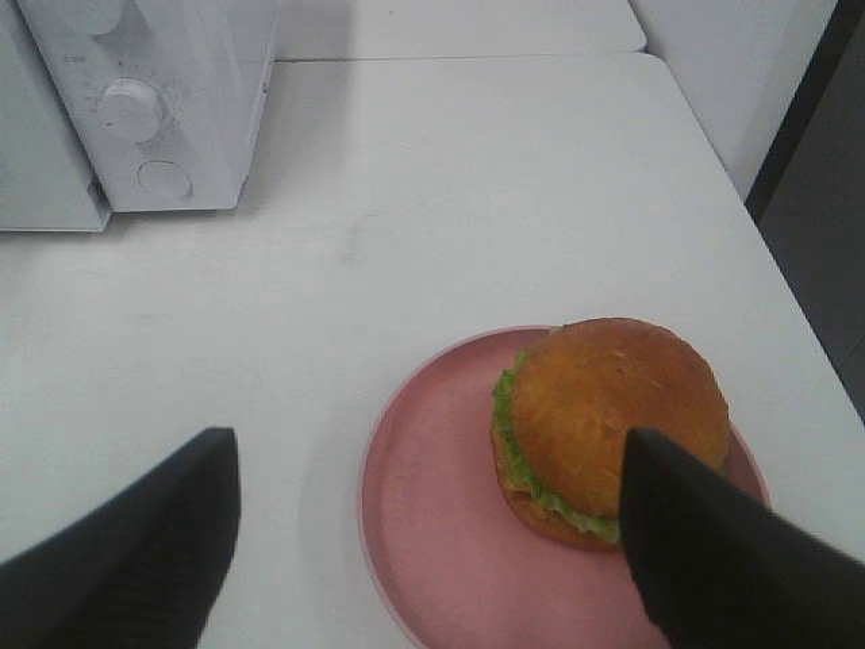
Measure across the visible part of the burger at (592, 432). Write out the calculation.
True size ≈ 11.8 cm
Endpoints: (505, 496), (699, 355)
Size in the image = √((699 - 505)² + (496 - 355)²) = 240 px
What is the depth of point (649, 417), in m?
0.292
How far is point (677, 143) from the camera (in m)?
0.598
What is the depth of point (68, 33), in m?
0.409
